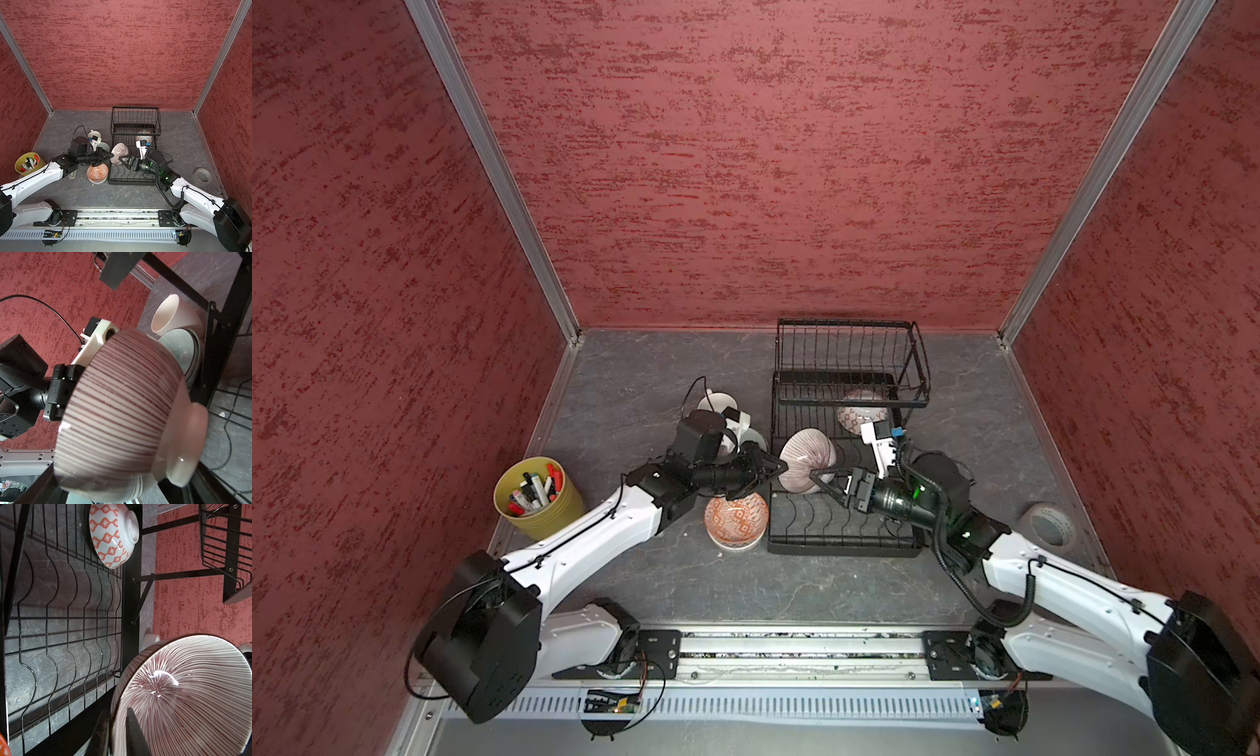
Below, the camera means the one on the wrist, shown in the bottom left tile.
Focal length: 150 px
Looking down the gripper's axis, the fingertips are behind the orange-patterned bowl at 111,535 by twenty-three centimetres.
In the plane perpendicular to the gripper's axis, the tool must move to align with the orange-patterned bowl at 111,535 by one centimetre left and eleven centimetres up.
